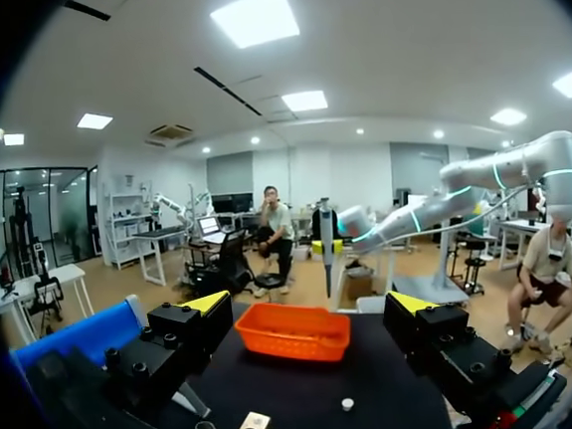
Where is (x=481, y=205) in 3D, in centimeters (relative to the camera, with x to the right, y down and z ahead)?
(356.2, -18.2, 262.2)

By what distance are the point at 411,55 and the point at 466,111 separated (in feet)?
6.674

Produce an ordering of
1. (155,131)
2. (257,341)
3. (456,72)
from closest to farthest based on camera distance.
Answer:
(257,341)
(456,72)
(155,131)

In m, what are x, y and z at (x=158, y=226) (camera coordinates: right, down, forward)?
(-3.147, 0.280, 4.519)

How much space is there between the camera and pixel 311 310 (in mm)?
571

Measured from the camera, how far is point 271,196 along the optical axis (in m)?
2.703

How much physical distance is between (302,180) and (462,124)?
3.998 m

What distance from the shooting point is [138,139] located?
11.417 feet

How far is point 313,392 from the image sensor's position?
33.5 centimetres

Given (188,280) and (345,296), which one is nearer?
(345,296)

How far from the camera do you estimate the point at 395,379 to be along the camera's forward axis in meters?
0.323

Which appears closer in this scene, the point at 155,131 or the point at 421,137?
the point at 155,131

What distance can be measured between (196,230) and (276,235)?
1.201 metres

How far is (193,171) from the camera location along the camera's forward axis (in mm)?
5921

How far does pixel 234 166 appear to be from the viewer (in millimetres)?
5999

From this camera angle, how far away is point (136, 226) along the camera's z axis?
379.7 centimetres

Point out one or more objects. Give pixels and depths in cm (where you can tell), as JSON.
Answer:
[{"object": "orange bin", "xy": [293, 329], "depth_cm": 58.6}, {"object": "stopper", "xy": [346, 402]}]

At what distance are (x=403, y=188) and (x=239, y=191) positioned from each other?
4502mm
